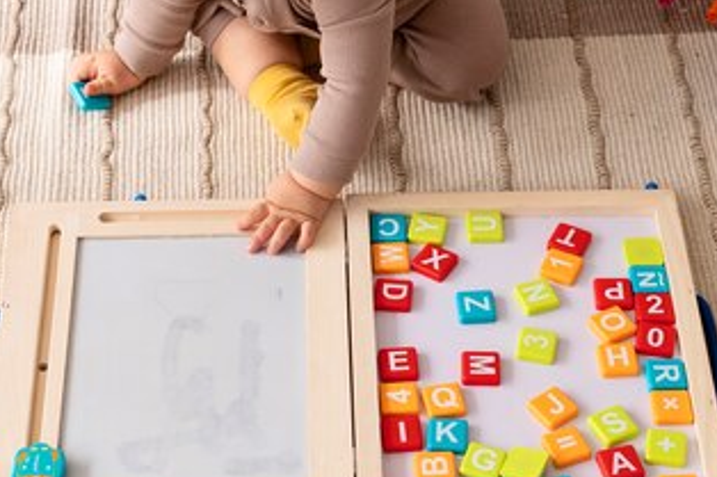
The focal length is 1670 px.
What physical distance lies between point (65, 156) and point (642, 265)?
50 centimetres

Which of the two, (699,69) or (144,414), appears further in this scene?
(699,69)

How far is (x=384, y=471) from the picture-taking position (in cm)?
121

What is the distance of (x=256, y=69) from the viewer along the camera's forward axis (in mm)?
1439

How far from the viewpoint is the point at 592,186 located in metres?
1.42

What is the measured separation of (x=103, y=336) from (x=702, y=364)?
17.9 inches

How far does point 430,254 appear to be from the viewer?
52.2 inches

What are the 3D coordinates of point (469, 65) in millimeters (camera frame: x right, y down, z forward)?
(95, -148, 1420)

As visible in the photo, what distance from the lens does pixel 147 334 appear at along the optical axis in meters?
1.28

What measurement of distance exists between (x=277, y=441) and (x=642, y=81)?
1.67ft

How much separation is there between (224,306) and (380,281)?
0.12m

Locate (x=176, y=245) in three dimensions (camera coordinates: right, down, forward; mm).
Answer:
(-145, 5, 1330)

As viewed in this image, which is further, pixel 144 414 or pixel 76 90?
pixel 76 90

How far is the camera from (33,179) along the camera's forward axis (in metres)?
1.41

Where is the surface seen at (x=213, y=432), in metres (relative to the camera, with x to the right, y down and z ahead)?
(-0.11, 0.14, 1.23)

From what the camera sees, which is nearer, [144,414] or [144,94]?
[144,414]

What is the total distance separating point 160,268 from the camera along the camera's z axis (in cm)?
131

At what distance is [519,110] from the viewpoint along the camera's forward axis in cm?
147

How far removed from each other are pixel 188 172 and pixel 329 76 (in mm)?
189

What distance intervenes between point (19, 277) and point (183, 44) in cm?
30

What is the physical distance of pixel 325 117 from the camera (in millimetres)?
1298
